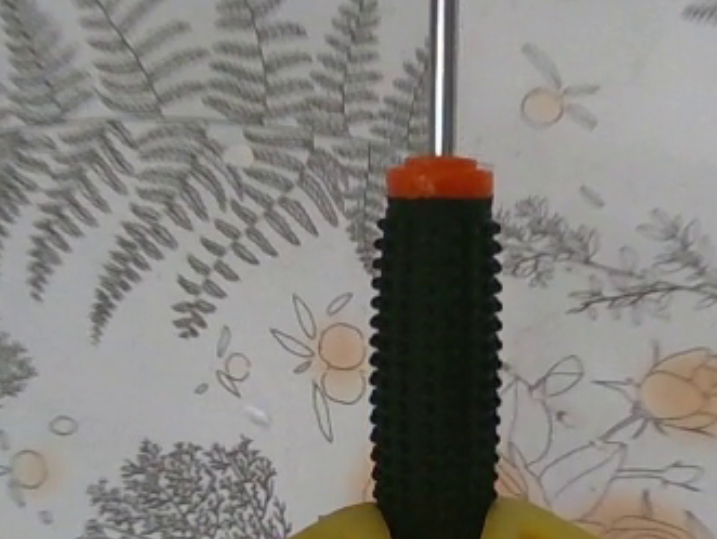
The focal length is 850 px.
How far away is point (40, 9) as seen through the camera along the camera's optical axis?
0.204 m

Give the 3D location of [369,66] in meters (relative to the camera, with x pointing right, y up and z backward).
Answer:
(0.003, 0.045, -0.184)

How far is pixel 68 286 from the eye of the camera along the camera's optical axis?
0.663ft

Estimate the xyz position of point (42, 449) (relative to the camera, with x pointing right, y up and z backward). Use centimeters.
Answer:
(-7.3, -4.1, -20.3)

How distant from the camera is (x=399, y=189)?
87 millimetres

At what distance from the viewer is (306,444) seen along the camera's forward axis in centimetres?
18.7

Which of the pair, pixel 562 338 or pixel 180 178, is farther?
pixel 180 178

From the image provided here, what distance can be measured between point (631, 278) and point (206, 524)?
10.7 centimetres

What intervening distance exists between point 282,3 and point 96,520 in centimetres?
12.5

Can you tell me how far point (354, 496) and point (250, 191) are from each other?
70 mm

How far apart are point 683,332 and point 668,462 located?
2.6 cm

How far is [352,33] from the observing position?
185 millimetres

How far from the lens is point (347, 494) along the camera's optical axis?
0.185 meters

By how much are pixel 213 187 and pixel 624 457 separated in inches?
4.18

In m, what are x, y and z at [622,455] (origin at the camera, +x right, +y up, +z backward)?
(0.054, -0.038, -0.170)

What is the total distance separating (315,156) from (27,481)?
102 mm

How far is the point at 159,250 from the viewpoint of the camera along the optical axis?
0.644 feet

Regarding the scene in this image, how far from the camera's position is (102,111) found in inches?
7.87

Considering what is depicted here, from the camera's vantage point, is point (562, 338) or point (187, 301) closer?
point (562, 338)

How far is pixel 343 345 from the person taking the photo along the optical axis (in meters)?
0.185
